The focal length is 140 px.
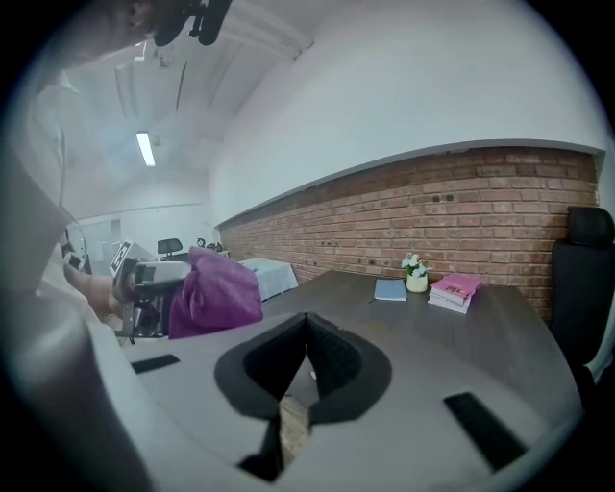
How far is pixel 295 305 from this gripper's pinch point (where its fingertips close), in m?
0.606

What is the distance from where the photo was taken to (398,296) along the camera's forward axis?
1.887 feet

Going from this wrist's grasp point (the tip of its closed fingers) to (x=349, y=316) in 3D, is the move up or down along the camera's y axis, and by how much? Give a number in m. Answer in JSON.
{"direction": "down", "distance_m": 0.236}

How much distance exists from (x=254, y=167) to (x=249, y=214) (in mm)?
741

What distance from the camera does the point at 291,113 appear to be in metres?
0.969

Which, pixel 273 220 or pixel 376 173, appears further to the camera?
pixel 273 220

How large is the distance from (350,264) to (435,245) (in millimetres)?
554

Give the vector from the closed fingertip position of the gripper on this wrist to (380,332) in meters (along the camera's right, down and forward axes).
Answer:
(0.235, 0.225, 0.273)

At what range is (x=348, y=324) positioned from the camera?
455 millimetres

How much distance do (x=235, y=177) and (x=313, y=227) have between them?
1549 millimetres

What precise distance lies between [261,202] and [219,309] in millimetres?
1458

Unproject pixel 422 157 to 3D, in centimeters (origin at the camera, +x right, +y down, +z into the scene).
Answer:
(60.9, -45.5, 57.3)

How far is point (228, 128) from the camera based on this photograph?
6.481 ft

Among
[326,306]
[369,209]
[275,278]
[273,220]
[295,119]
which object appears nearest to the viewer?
[326,306]

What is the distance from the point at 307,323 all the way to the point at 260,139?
1765 millimetres

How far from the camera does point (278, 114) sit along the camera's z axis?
1078 millimetres

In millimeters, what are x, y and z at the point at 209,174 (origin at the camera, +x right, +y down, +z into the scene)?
(-2523, -1807, 3159)

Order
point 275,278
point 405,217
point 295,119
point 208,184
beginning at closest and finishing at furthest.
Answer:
1. point 405,217
2. point 295,119
3. point 275,278
4. point 208,184

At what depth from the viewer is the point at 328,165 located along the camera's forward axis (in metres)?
0.843

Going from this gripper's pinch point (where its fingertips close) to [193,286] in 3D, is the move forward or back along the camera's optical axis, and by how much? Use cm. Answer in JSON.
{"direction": "forward", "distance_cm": 3.2}

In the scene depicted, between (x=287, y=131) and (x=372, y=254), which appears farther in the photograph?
(x=287, y=131)

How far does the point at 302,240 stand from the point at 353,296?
760 mm

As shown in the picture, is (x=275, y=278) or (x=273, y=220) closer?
(x=275, y=278)

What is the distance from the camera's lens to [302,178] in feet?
3.313

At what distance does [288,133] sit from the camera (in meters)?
1.026

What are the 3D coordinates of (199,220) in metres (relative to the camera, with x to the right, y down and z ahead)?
(-2.780, -0.597, 3.233)

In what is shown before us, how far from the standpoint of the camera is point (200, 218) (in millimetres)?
3255
